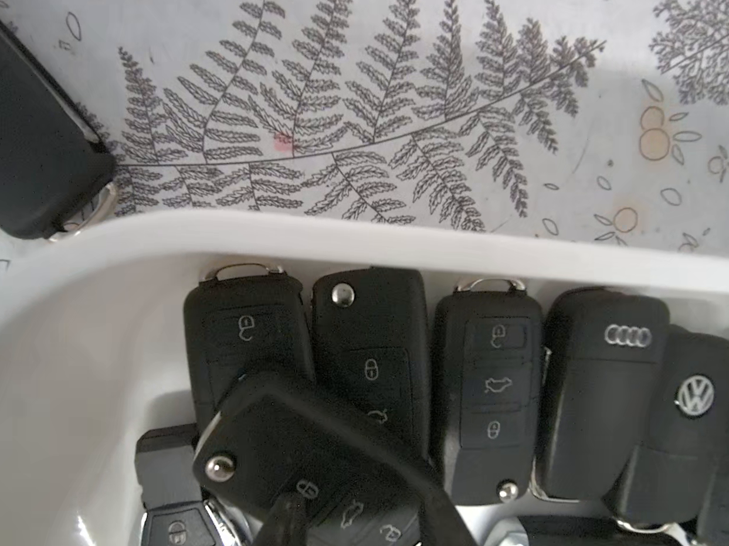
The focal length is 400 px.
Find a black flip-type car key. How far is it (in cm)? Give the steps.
Location: (606, 328)
Endpoints: (543, 389), (649, 401)
Span in pixels = sqrt((649 - 543)^2 + (401 - 389)^2) = 107 px
Real span ≈ 3.3 cm
Depth = focal length * real span / span in pixels = 400 * 3.3 / 107 = 12.3 cm
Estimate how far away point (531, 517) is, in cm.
14.1
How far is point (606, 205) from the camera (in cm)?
13.2
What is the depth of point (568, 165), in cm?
12.8
